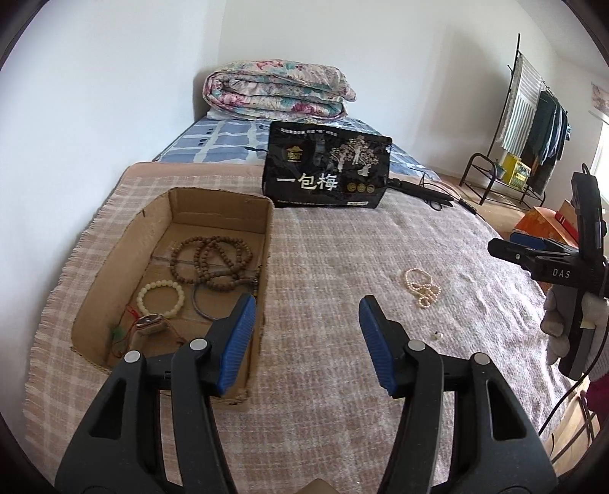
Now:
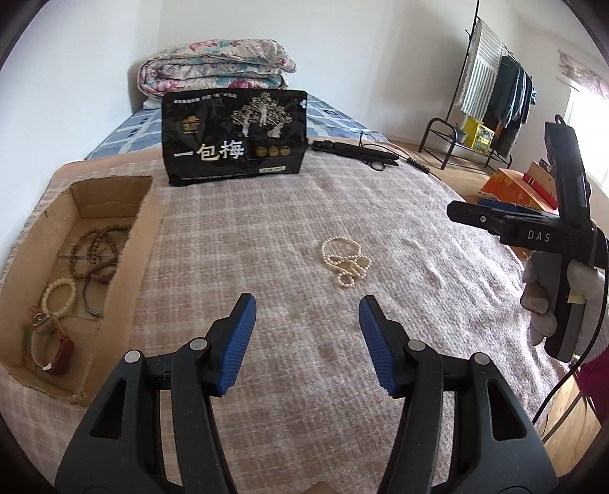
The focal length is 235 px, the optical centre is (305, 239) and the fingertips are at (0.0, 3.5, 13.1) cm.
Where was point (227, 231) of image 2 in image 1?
[331, 255]
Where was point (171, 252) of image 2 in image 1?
[285, 269]
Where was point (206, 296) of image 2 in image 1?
[323, 309]
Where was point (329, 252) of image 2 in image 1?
[410, 280]
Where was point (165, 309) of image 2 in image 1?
[288, 318]
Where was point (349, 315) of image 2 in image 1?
[427, 329]
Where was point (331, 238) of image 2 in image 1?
[410, 269]
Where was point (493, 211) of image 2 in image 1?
[526, 250]
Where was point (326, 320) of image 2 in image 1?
[413, 332]
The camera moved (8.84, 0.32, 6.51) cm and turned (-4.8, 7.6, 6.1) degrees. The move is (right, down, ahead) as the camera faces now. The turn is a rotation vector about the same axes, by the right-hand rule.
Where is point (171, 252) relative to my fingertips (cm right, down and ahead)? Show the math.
In image 1: (285, 269)
Lens distortion: too large to triangulate
Depth by eye ~ 23.7 cm
Right of the camera ~ -15.3 cm
Down from the camera ~ 1.5 cm
From the fingertips = (right, down, depth) - fingertips = (-15.3, 1.5, 23.7) - (0.0, 3.5, 13.1) = (-15.3, -2.0, 10.6) cm
Is that point where the fingertips would close? no
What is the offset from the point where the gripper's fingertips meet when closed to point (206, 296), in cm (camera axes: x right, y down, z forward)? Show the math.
In image 1: (323, 309)
Lens distortion: too large to triangulate
Depth by eye ~ 20.8 cm
Right of the camera ~ -9.6 cm
Down from the camera ~ 5.5 cm
From the fingertips = (right, down, depth) - fingertips = (-9.6, 5.5, 20.8) - (0.0, 3.5, 13.1) = (-9.6, 2.0, 7.7) cm
Is that point where the fingertips would close? no
